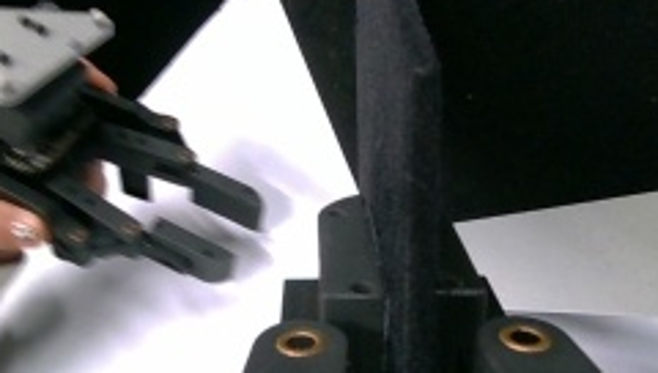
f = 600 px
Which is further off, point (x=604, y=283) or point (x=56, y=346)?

point (x=56, y=346)

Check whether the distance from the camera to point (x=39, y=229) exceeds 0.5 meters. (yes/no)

no

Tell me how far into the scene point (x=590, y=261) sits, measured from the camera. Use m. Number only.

0.197

